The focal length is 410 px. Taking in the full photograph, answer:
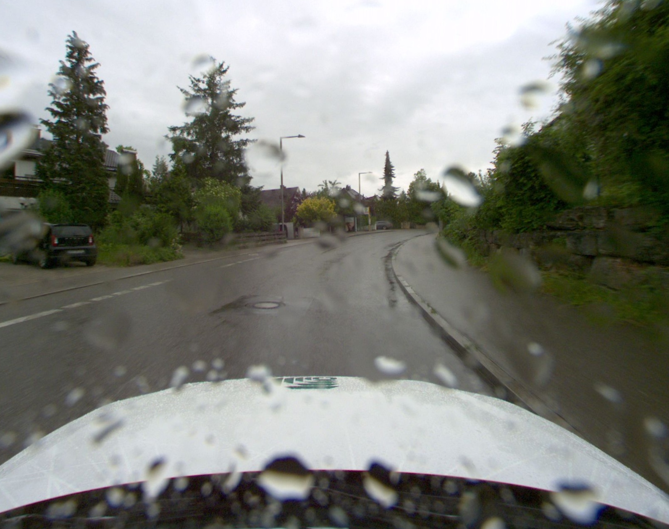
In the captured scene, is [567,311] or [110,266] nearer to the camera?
[567,311]

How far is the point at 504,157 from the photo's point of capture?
10.5 metres

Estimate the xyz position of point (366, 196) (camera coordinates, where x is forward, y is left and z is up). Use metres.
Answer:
(63.03, -4.69, 10.50)

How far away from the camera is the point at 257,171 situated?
104ft

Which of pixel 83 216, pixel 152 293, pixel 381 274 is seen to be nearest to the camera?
pixel 152 293

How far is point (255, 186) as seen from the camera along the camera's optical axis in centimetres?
3368

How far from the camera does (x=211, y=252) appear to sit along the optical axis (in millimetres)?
20054

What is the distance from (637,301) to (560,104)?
3.73m

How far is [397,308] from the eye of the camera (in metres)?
7.46

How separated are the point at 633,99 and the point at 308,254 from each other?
15.0 metres

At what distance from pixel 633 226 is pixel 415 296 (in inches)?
142

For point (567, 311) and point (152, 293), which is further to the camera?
point (152, 293)

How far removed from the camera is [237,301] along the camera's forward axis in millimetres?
8085

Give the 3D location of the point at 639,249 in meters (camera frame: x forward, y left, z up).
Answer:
(6.29, -4.33, 0.24)

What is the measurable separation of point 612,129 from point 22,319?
9336mm

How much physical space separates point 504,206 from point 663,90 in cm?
540

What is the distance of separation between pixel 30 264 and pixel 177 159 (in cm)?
1409

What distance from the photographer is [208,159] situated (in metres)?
29.3

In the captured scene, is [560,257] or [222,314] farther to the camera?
[560,257]

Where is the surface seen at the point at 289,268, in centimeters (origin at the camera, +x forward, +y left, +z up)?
(1383, 160, -11)

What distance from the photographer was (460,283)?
9.57m

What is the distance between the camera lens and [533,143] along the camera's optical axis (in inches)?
365

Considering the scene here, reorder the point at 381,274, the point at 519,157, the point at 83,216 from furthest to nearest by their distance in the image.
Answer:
the point at 83,216 → the point at 381,274 → the point at 519,157
